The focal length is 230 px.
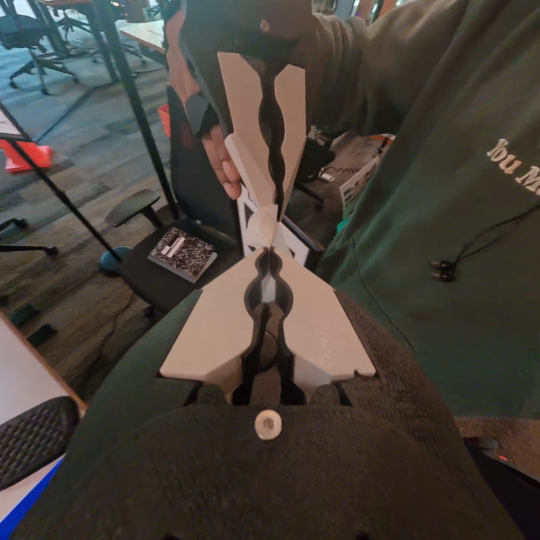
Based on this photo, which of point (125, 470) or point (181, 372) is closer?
point (125, 470)

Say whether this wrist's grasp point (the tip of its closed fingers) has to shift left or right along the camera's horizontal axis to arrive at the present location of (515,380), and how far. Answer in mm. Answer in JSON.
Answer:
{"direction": "right", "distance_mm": 245}

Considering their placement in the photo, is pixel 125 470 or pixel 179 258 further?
pixel 179 258

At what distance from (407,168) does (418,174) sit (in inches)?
1.09

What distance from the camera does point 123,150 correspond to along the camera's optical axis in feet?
7.30

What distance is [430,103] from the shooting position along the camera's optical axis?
27.3cm

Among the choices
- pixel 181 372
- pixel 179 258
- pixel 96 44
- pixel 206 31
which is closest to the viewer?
pixel 181 372

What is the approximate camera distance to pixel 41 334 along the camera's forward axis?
4.170 ft

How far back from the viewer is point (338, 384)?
62 millimetres

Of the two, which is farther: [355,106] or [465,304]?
[355,106]

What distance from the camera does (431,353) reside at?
0.28 metres

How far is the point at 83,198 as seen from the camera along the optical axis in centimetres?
185.5

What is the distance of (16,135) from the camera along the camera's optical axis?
0.81 meters

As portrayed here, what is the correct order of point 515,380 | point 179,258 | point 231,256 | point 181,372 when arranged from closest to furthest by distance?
point 181,372 → point 515,380 → point 179,258 → point 231,256

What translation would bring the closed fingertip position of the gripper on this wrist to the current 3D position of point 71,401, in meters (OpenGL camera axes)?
(-0.479, -0.331, -0.392)

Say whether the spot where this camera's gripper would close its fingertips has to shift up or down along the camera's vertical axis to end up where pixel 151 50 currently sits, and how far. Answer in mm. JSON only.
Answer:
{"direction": "up", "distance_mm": 1750}

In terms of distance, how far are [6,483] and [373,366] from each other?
79.3 centimetres

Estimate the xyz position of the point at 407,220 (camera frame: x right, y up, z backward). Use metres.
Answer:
(0.181, 0.066, -0.298)

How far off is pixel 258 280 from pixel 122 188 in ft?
7.72

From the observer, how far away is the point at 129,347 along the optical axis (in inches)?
51.17

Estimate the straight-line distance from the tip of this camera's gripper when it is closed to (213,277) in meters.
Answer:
0.92

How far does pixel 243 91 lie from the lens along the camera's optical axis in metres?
0.14

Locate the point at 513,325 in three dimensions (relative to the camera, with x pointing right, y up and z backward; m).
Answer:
(0.235, -0.054, -0.218)

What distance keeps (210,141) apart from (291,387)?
2.148 ft

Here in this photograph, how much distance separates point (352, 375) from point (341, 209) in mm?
2164

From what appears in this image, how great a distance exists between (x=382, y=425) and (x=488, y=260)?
0.881 feet

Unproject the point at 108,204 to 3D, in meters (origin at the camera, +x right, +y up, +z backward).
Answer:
(-1.319, 0.538, -1.850)
